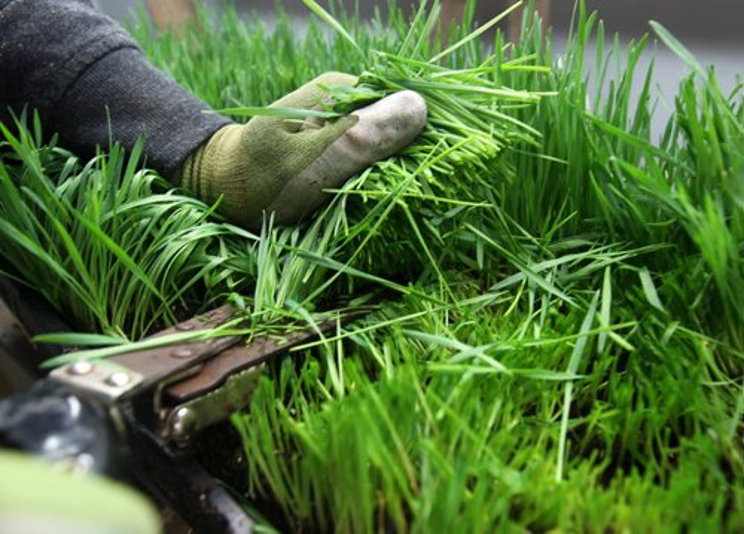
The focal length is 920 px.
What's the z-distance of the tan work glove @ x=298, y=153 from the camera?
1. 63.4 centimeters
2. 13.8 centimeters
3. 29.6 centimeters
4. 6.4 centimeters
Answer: 1. 63.4 centimeters
